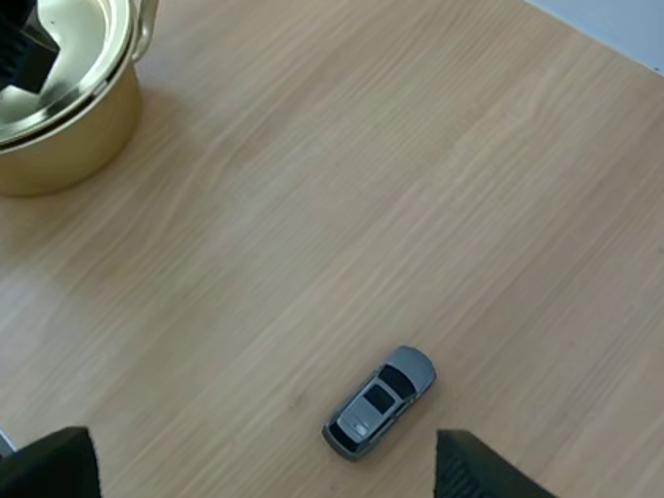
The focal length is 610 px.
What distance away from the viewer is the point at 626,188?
37.9cm

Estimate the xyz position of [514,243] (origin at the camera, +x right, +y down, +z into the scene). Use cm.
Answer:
(10.9, -0.3, 36.4)

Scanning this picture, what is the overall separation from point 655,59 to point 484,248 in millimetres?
189

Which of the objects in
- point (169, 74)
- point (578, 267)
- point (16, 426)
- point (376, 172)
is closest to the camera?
point (16, 426)

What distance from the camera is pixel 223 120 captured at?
41.9cm

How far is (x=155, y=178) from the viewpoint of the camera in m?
0.40

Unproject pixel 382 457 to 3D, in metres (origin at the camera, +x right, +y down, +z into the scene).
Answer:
(0.026, 0.108, 0.308)

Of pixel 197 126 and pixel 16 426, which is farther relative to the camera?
pixel 197 126

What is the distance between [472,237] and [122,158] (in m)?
0.23

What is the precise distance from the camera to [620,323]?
33.7cm

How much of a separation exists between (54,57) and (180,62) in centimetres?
11.7

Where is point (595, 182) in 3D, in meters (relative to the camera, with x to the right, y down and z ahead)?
(0.164, -0.042, 0.382)

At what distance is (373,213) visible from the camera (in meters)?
0.38

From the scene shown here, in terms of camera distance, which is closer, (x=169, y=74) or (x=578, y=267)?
(x=578, y=267)

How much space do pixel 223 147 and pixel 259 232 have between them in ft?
0.23

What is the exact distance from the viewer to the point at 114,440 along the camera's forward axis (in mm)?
319

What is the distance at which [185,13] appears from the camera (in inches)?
18.55

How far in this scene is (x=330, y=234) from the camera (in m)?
0.37

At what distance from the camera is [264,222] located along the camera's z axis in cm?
37.9

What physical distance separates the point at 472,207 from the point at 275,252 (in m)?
0.12

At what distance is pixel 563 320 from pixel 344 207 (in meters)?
0.14

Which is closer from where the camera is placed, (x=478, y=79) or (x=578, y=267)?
(x=578, y=267)

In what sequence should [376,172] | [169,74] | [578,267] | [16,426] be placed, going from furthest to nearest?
[169,74]
[376,172]
[578,267]
[16,426]
